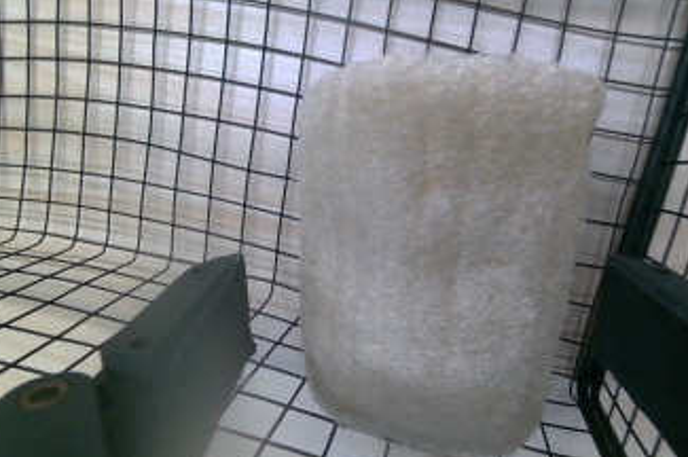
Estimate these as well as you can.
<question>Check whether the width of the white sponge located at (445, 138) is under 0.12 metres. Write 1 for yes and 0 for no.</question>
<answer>1</answer>
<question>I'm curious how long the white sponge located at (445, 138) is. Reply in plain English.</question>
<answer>That's around 0.076 metres.</answer>
